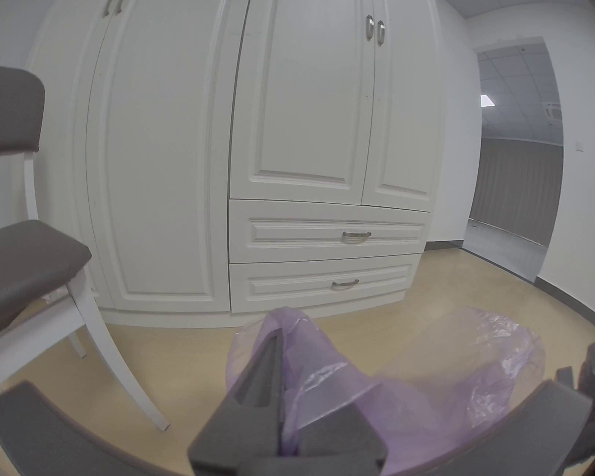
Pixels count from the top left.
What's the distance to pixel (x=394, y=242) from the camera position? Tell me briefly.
Around 0.688m.
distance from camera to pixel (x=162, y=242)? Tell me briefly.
0.440m from the camera.
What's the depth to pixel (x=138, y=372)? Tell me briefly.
About 0.354m from the camera.
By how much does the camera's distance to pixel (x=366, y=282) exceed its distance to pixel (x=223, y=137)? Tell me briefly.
by 0.310m
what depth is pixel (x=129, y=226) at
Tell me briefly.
Roughly 0.396m.
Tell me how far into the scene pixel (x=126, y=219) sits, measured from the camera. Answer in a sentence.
It's 0.387m away.
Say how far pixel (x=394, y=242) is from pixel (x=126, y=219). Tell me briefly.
0.875m or so.
